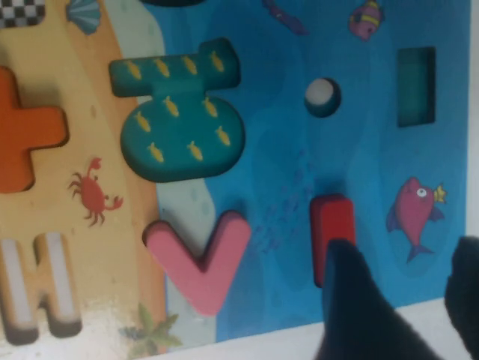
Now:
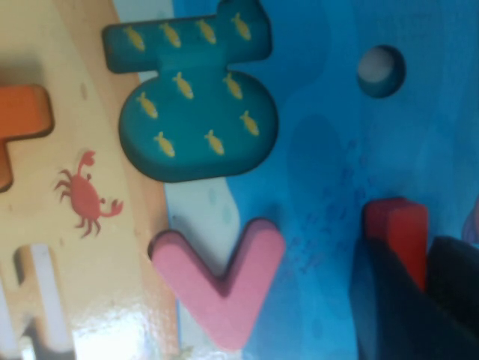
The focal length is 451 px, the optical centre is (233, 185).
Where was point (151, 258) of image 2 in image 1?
[145, 242]
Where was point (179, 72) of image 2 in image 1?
[168, 96]
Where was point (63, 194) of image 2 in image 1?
[75, 192]
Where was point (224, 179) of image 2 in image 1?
[202, 180]
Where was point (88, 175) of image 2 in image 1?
[95, 176]
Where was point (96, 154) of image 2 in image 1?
[102, 160]
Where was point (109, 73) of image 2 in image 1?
[114, 97]
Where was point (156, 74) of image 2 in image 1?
[150, 98]
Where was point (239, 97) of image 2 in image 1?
[215, 115]
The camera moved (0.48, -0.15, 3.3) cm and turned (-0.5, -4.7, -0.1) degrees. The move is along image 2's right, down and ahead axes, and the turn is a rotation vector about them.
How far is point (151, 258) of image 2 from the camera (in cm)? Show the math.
Match in image 1: (145, 242)
Lens distortion: small
Corrected for the turn = (145, 242) rotated by (0.5, 4.7, 0.1) degrees = (183, 237)
Parallax in x = 183 - 151 = 32 px
Pixels from centre = 183 - 233 = -50 px
Depth = (focal length * move right - pixels from centre * move ahead) / parallax = (451 * 0.48 - (-50) * 3.3) / 32 = (216.48 - (-165)) / 32 = 381.48 / 32 = 11.9 cm
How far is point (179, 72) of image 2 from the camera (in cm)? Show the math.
Match in image 1: (168, 96)
Lens distortion: small
Corrected for the turn = (168, 96) rotated by (0.5, 4.7, 0.1) degrees = (205, 93)
Parallax in x = 205 - 179 = 26 px
Pixels from centre = 205 - 233 = -28 px
Depth = (focal length * move right - pixels from centre * move ahead) / parallax = (451 * 0.48 - (-28) * 3.3) / 26 = (216.48 - (-92.4)) / 26 = 308.88 / 26 = 11.9 cm
